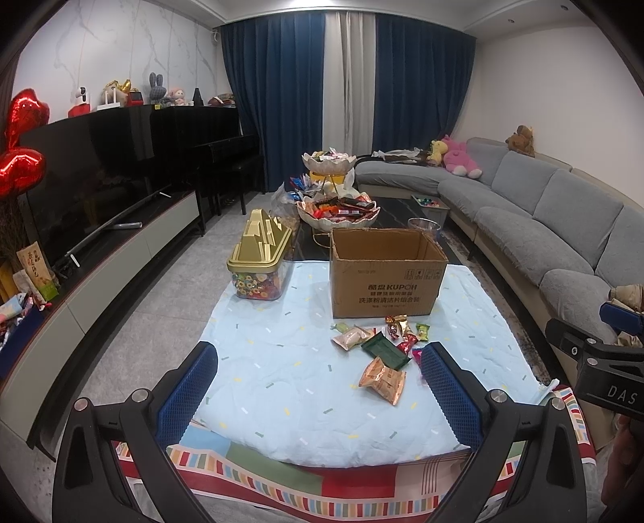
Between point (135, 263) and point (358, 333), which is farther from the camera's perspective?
point (135, 263)

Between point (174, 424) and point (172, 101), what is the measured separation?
234.1 cm

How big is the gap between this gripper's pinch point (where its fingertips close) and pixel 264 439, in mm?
292

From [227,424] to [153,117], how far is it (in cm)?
200.3

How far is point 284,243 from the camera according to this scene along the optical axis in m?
0.62

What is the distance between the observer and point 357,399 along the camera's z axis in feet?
1.22

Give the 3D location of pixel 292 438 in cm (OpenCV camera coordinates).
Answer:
(-4.0, 24.9, 31.2)

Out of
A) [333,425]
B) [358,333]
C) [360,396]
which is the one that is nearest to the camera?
[333,425]

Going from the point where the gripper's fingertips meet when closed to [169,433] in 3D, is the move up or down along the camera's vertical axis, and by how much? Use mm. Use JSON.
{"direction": "down", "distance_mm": 19}

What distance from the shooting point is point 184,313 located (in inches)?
43.94

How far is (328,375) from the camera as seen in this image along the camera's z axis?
0.41m

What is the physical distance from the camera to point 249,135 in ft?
7.54

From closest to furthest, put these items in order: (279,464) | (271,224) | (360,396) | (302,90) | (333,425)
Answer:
(279,464)
(333,425)
(360,396)
(271,224)
(302,90)

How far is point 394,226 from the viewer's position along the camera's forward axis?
3.154 ft

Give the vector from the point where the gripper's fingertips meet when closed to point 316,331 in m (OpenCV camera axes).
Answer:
(-0.005, 0.085, 0.374)

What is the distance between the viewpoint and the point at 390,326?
494mm

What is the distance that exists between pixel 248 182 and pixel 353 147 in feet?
4.12

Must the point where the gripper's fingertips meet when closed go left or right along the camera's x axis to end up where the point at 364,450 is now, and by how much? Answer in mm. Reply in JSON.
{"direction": "right", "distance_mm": 68}

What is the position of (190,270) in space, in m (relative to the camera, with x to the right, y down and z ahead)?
(-0.816, -0.016, 1.430)

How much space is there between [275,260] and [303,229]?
40.9 cm

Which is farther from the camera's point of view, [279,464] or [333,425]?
[333,425]

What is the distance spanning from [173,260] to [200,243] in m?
0.28

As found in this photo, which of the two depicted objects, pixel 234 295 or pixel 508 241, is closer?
pixel 234 295

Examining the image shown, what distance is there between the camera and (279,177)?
273.6cm

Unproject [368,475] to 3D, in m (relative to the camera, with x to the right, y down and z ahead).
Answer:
(0.085, 0.346, 0.313)

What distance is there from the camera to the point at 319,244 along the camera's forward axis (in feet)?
2.70

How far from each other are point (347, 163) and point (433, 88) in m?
2.44
